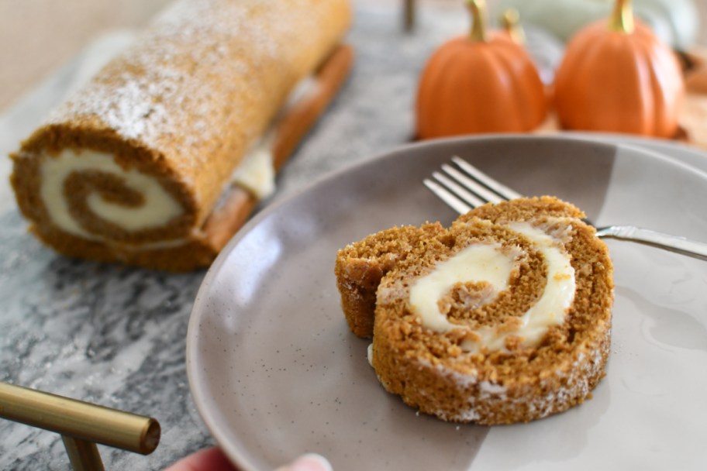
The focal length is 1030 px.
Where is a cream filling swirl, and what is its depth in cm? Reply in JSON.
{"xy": [498, 278], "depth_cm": 34.2}
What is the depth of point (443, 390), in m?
0.319
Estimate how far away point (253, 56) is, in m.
0.493
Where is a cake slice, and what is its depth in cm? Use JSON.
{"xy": [495, 315], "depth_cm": 33.0}
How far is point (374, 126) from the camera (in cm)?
55.6
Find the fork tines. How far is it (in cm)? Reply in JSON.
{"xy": [467, 186], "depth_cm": 40.1}
